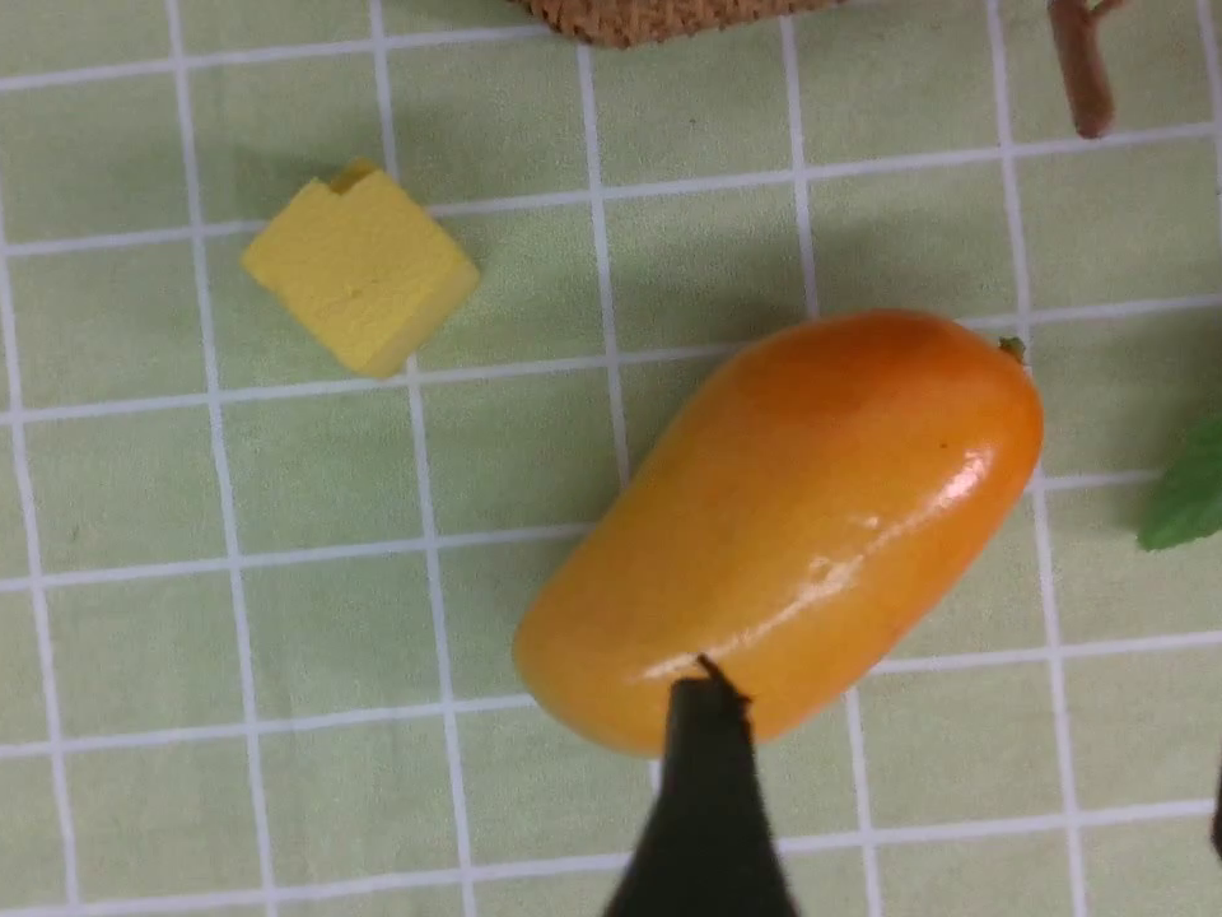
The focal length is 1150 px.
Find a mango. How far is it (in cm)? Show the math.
Location: (777, 524)
Opposite edges: (619, 750), (954, 324)
Apparent span = sqrt((954 - 619)^2 + (750 - 324)^2) = 542 px
Actual span: about 11.0 cm
Depth = focal length * actual span / apparent span = 1150 * 11.0 / 542 = 23.3 cm
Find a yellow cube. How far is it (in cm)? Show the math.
Location: (362, 268)
Opposite edges: (304, 327), (421, 206)
Apparent span = sqrt((421 - 304)^2 + (327 - 206)^2) = 168 px
Actual span: about 3.5 cm
Depth = focal length * actual span / apparent span = 1150 * 3.5 / 168 = 24.0 cm
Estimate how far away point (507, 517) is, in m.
0.278
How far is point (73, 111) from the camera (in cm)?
28.5
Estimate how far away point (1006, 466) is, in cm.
22.3
